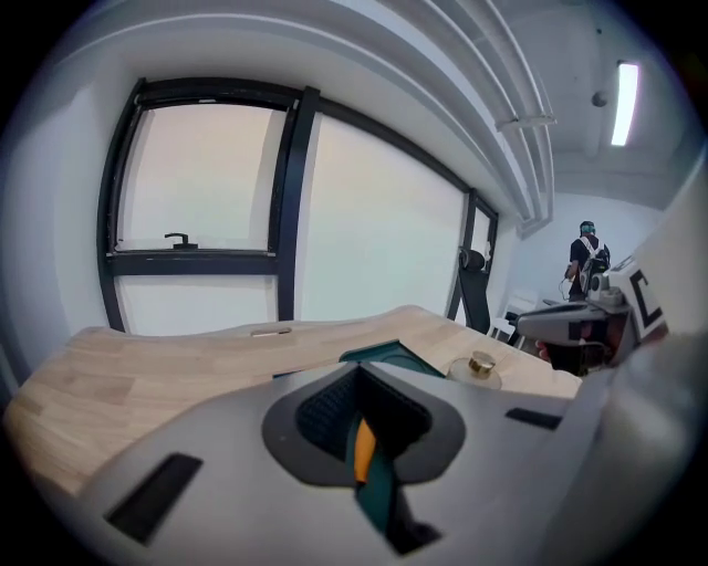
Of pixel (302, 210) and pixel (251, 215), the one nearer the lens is pixel (251, 215).
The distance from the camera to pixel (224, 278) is 61.4 centimetres.
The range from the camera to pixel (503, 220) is 176.9 centimetres.
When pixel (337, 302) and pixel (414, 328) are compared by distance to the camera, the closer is pixel (414, 328).
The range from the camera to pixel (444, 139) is 77.4 centimetres.
